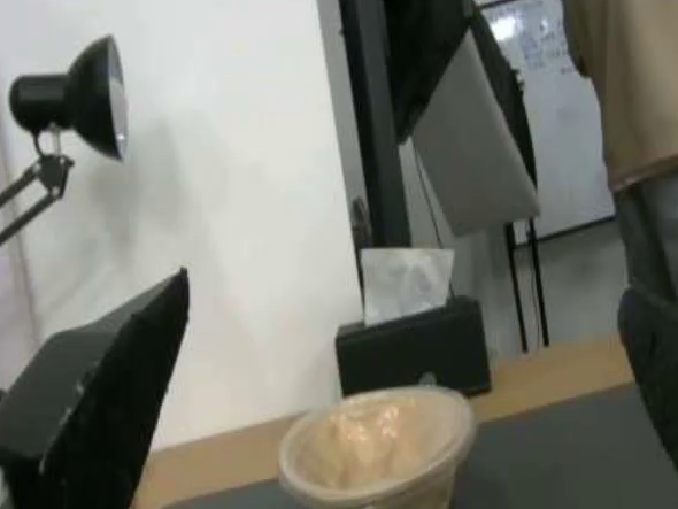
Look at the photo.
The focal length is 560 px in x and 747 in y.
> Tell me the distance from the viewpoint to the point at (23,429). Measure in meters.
The point at (23,429) sits about 0.087 m away.
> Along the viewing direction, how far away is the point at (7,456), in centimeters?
8.3 cm or so.
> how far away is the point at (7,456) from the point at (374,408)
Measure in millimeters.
approx 446 mm
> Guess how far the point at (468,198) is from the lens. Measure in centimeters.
It's 214.6 cm away.
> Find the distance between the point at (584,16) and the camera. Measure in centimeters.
Somewhere near 147.1 cm.
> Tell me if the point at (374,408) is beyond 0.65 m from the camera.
No
